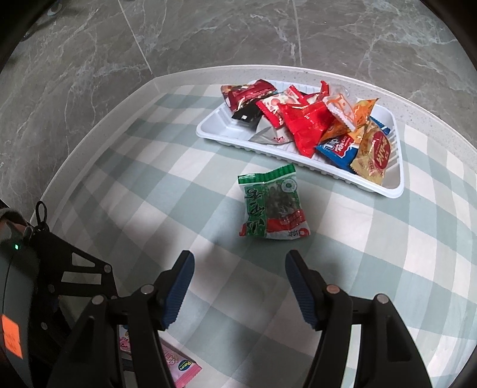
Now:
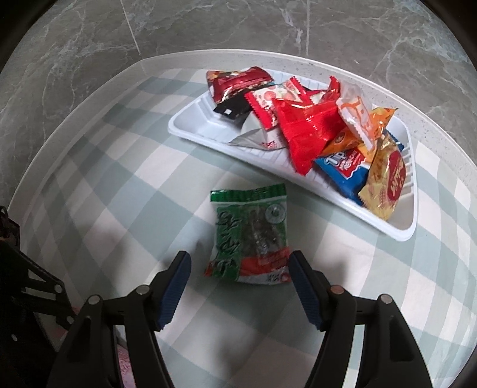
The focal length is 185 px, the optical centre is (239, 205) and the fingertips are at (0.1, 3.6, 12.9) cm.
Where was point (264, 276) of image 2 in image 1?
[286, 232]
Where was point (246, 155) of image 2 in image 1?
[263, 147]
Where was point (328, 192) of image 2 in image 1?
[328, 168]
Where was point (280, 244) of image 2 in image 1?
[295, 207]
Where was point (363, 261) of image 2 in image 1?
[363, 219]
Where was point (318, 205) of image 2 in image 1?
[322, 180]
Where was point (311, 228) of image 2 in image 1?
[318, 197]
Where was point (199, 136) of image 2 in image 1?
[224, 137]
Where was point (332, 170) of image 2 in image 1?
[330, 153]
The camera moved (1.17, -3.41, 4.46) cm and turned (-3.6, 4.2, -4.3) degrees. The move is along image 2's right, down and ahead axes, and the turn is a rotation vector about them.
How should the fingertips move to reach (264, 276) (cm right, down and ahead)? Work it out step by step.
Match in image 1: (286, 232)
Lens distortion: small
With the camera's turn undone = (286, 232) rotated by (3.6, -4.2, 4.3) degrees = (270, 223)
Shift in y = 223 − 276 = -53 px
Pixels from centre = 223 − 205 = 18 px
Depth = (focal length × move down − pixels from centre × move ahead) ÷ shift = (185 × (-3.41) − 18 × 4.46) ÷ (-53) = (-630.85 − 80.28) ÷ (-53) = -711.13 ÷ (-53) = 13.4 cm
Right of the camera ≈ 2.0 cm
Down from the camera ≈ 5.4 cm
Offset = (right, down, depth) − fingertips = (2.0, 5.4, 13.4) − (0.1, 3.6, 12.9) = (1.9, 1.8, 0.5) cm
Is that point where the fingertips would close? no
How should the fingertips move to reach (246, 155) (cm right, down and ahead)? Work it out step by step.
Match in image 1: (263, 147)
Lens distortion: too large to triangulate
Estimated depth ≈ 15.1 cm
Right of the camera ≈ 0.7 cm
Down from the camera ≈ -4.2 cm
Offset = (right, down, depth) − fingertips = (0.7, -4.2, 15.1) − (0.1, 3.6, 12.9) = (0.6, -7.8, 2.2) cm
Is that point where the fingertips would close? no
